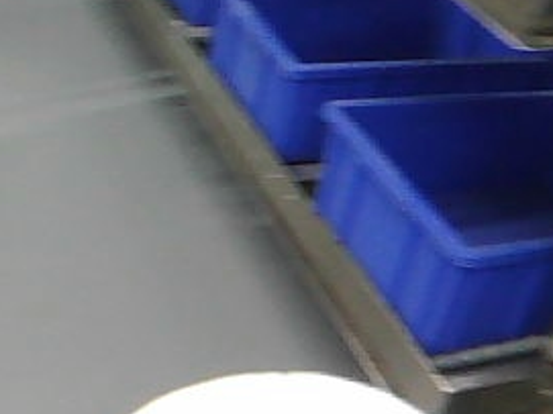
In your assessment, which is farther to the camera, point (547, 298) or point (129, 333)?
point (129, 333)

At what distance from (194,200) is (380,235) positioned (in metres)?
0.774

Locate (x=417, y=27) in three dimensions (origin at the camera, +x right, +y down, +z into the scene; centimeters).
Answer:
(25.0, -31.9, 180.9)

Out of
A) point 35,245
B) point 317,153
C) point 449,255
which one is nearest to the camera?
point 449,255

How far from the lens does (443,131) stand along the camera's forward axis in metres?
1.437

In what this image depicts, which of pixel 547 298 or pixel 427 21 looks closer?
pixel 547 298

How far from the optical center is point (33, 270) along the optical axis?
1.809m

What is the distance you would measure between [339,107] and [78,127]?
96.4 cm

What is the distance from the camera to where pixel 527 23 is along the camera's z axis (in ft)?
2.954

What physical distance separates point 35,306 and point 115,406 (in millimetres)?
271

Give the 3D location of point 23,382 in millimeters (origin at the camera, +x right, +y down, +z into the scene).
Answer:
(-401, 279, 1607)

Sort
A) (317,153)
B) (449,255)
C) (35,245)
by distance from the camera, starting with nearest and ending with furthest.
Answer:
(449,255)
(317,153)
(35,245)

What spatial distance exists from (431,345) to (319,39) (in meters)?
0.720

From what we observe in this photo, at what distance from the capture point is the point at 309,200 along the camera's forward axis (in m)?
1.414

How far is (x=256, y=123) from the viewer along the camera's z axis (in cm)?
154.9

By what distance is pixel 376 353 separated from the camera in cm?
124.8

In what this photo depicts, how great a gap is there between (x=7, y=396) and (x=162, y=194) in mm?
553

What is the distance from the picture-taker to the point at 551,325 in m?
1.253

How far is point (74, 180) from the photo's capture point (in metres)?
2.017

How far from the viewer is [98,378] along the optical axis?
1.616 meters

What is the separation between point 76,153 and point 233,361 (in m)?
0.660

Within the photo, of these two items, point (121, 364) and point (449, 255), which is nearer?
point (449, 255)

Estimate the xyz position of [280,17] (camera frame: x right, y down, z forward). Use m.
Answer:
(0.007, -0.314, 1.687)
